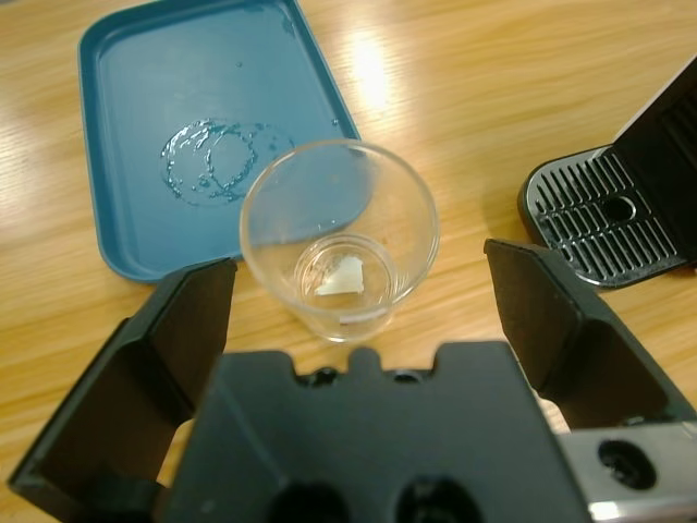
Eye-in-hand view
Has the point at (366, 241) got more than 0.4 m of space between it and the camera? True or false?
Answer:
False
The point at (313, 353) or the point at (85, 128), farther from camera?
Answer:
The point at (85, 128)
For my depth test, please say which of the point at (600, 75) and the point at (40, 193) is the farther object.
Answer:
The point at (600, 75)
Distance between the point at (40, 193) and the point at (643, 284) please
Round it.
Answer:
About 0.39 m
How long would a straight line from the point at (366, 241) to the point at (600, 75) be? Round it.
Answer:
About 0.24 m
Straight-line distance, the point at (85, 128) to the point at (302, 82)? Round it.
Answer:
About 0.15 m
